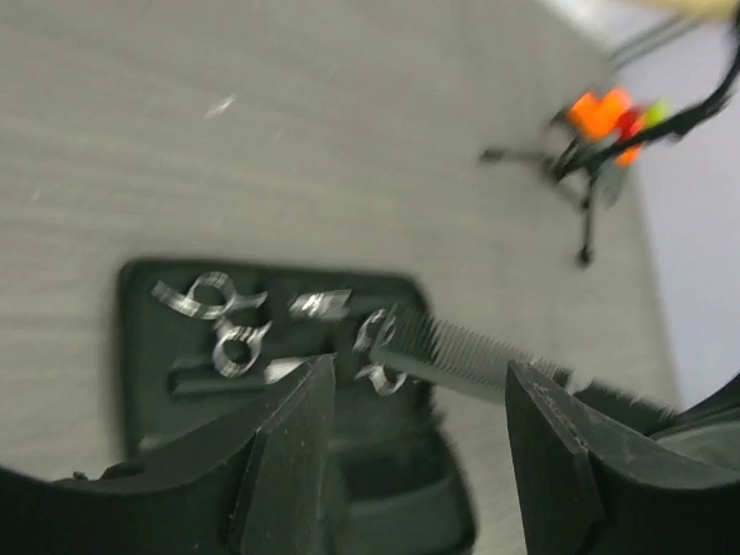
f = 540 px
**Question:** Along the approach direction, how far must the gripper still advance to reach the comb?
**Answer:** About 162mm

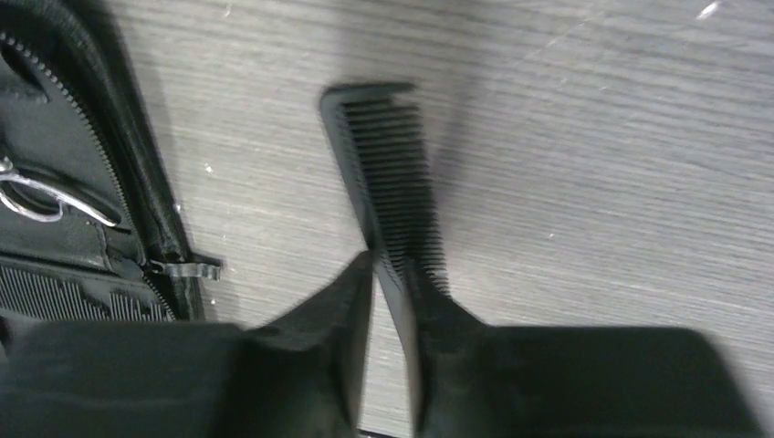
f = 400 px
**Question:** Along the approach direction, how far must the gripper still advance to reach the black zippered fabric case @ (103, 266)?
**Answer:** About 10mm

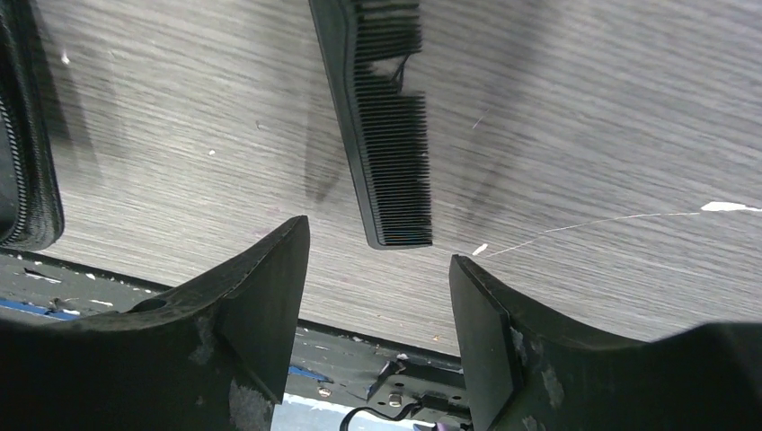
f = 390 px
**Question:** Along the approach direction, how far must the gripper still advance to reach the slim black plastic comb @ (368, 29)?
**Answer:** About 23mm

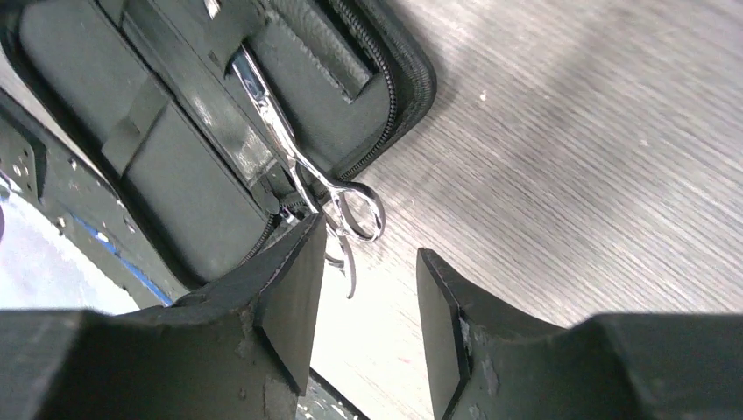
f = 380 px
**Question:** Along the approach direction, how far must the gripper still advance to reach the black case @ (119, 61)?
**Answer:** About 124mm

